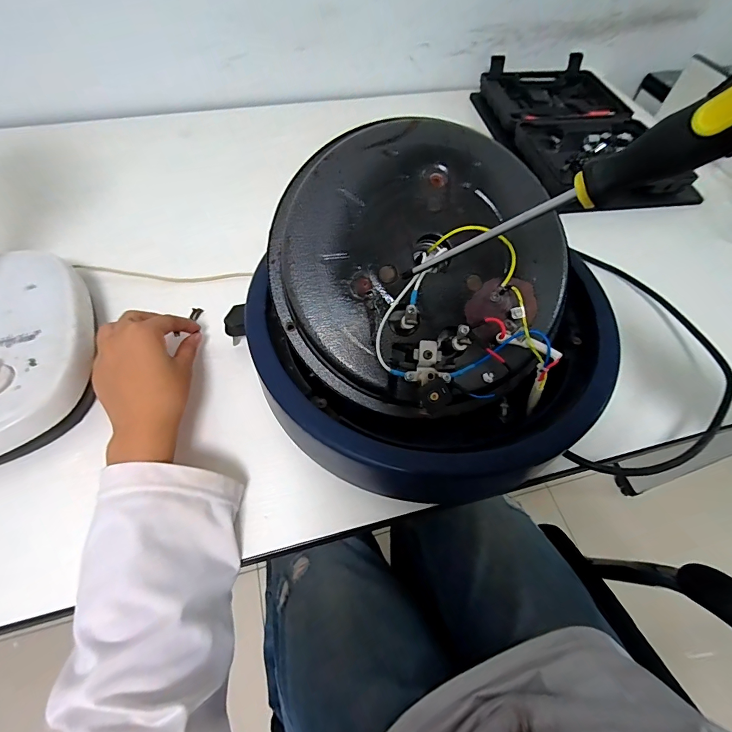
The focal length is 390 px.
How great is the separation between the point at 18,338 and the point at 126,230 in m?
0.301

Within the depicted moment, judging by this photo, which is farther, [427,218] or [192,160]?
[192,160]

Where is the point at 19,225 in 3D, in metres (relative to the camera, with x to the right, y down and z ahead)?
(-0.444, -0.180, 0.494)

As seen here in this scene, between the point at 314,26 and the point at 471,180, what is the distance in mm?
502

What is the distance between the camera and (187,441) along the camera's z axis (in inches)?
13.47

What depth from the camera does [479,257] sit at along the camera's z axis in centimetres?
32.0

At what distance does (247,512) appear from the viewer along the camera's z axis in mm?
311

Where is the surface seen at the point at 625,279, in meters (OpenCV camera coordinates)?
(0.314, -0.104, 0.466)

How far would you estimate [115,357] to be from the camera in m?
0.297

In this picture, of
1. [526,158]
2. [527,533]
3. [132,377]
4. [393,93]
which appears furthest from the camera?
[393,93]

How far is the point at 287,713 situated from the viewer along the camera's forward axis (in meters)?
0.450

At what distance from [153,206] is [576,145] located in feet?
2.158

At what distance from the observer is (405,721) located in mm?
385

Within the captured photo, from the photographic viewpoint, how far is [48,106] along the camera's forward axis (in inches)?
27.59

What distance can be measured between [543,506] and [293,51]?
1149mm

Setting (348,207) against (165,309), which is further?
(165,309)

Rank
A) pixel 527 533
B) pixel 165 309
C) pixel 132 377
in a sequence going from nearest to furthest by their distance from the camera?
pixel 132 377 < pixel 165 309 < pixel 527 533

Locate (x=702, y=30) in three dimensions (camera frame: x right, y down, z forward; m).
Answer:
(0.615, -0.612, 0.705)

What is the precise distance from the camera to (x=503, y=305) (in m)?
0.316

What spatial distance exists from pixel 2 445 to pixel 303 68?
67.5 cm

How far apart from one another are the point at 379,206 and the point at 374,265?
0.164 ft

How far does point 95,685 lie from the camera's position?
0.205 metres

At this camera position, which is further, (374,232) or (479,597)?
(479,597)
